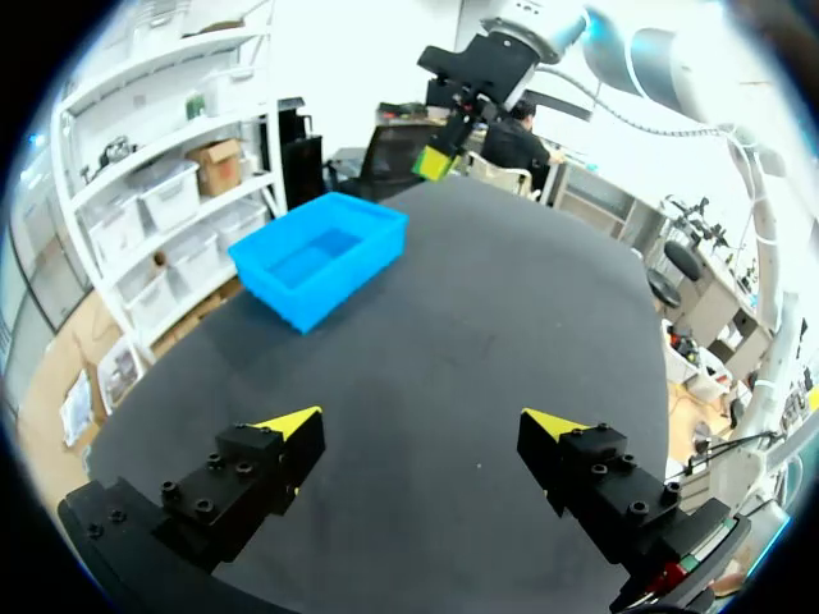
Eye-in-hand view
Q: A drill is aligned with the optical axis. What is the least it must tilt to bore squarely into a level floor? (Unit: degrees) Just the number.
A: 45
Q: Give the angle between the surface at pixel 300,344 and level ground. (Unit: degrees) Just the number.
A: 0
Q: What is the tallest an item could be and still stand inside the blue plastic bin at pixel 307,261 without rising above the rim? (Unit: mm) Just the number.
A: 68
